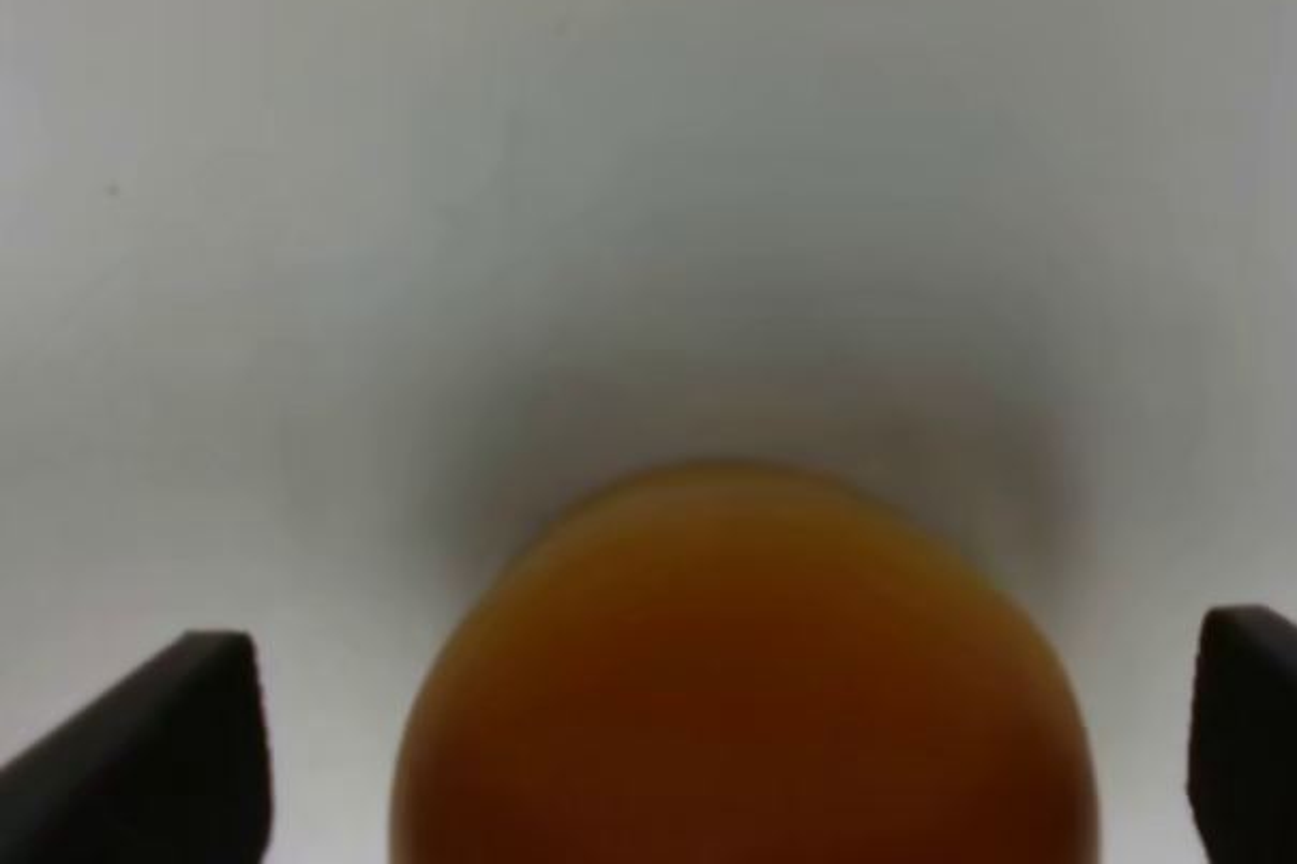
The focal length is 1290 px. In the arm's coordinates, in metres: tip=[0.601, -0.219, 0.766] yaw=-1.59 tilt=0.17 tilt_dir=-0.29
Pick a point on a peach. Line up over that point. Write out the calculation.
Peach: pixel (749, 678)
Spot straight below the gripper: (733, 689)
Offset right in the image ≈ 0.001 m
Offset up in the image ≈ 0.007 m
Image right, in the arm's axes = (cos(yaw), sin(yaw)) = (cos(-1.59), sin(-1.59)) = (-0.019, -1.000)
Image up, in the arm's axes = (-sin(yaw), cos(yaw)) = (1.000, -0.019)
Move = offset right × image right + offset up × image up = 0.001 × (-0.019, -1.000) + 0.007 × (1.000, -0.019) = (0.007, -0.001) m
Target = tip + move = (0.601, -0.219) + (0.007, -0.001) = (0.608, -0.220) m
Distance to move = √(0.007² + (-0.001)²) = 0.007 m
Already lined up (within 0.02 m)? 0.007 < 0.02, so yes
